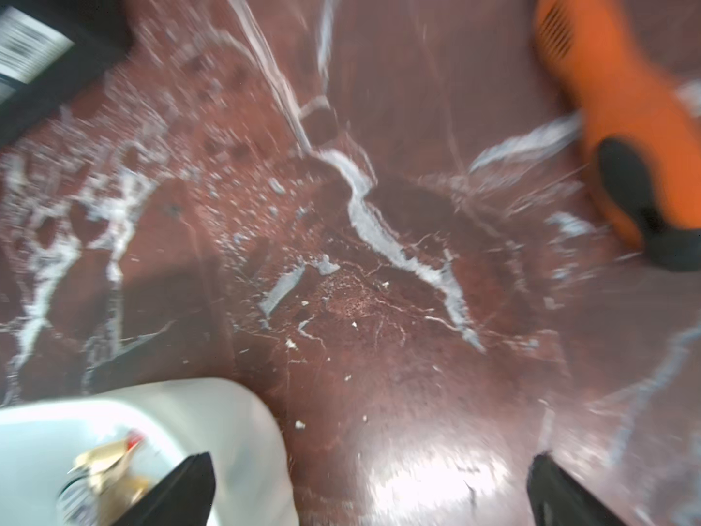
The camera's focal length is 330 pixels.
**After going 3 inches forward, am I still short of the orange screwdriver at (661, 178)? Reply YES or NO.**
NO

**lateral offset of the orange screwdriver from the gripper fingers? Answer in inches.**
3.5 right

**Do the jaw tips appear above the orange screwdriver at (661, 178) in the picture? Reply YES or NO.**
NO

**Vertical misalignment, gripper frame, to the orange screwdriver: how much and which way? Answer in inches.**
2.8 up

